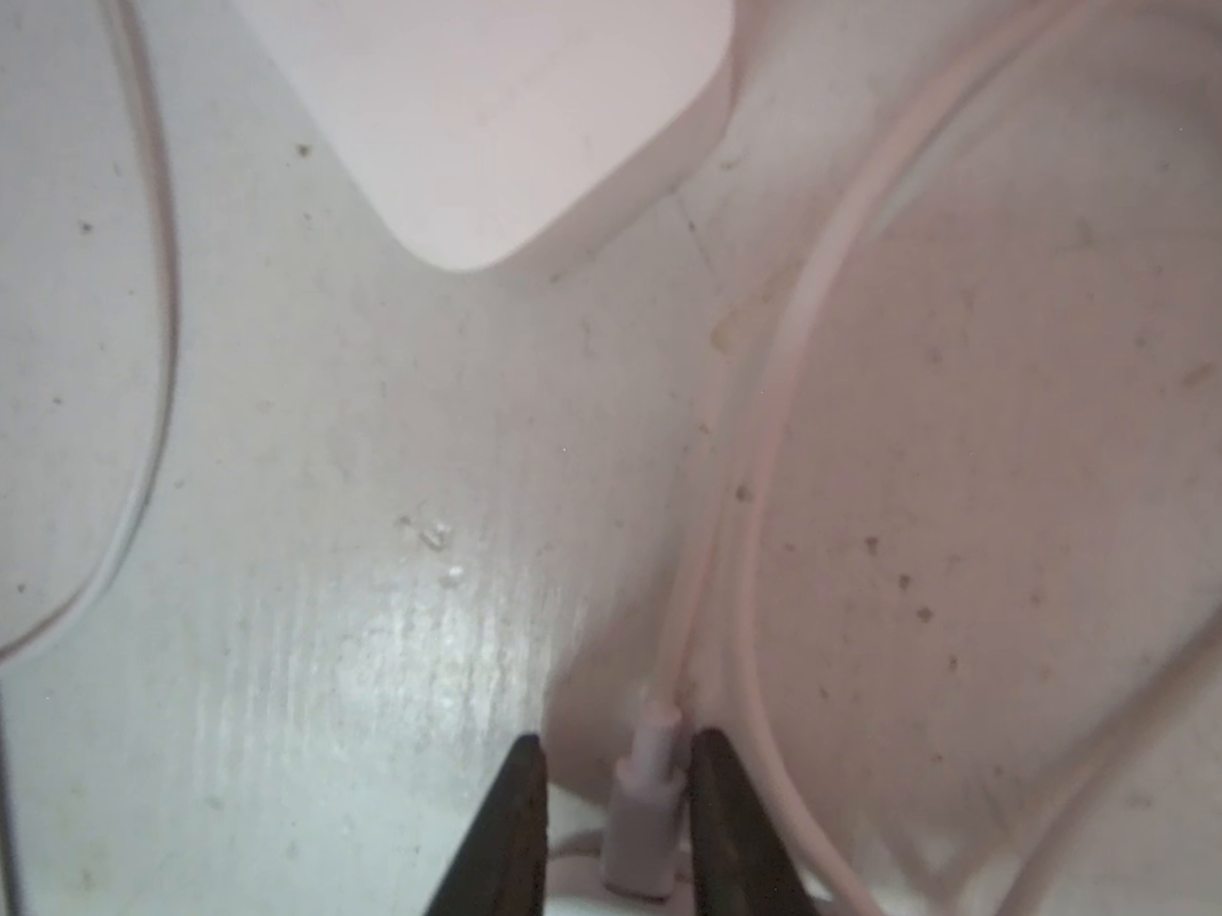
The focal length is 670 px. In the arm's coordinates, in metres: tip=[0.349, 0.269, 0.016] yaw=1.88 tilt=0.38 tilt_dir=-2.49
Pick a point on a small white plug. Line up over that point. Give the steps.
Small white plug: at (643, 810)
Going straight down, the gripper lands at: (629, 766)
Offset right in the picture ≈ 0.002 m
Offset up in the picture ≈ -0.006 m
Picture right, in the arm's axes = (cos(yaw), sin(yaw)) = (cos(1.88), sin(1.88)) = (-0.304, 0.953)
Picture up, in the arm's axes = (-sin(yaw), cos(yaw)) = (-0.953, -0.304)
Move = offset right × picture right + offset up × picture up = 0.002 × (-0.304, 0.953) + (-0.006) × (-0.953, -0.304) = (0.005, 0.004) m
Target = tip + move = (0.349, 0.269) + (0.005, 0.004) = (0.354, 0.273) m
Distance to move = √(0.005² + 0.004²) = 0.006 m
Lined up before the move (within 0.02 m)? 0.006 < 0.02, so yes
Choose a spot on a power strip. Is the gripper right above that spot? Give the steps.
Power strip: at (509, 83)
Going straight down, the gripper lands at: (629, 766)
Offset right in the picture ≈ -0.011 m
Offset up in the picture ≈ 0.082 m
Picture right, in the arm's axes = (cos(yaw), sin(yaw)) = (cos(1.88), sin(1.88)) = (-0.304, 0.953)
Picture up, in the arm's axes = (-sin(yaw), cos(yaw)) = (-0.953, -0.304)
Move = offset right × picture right + offset up × picture up = -0.011 × (-0.304, 0.953) + 0.082 × (-0.953, -0.304) = (-0.075, -0.035) m
Target = tip + move = (0.349, 0.269) + (-0.075, -0.035) = (0.274, 0.234) m
Distance to move = √((-0.075)² + (-0.035)²) = 0.083 m
Lined up (within 0.02 m)? 0.083 ≥ 0.02, so no
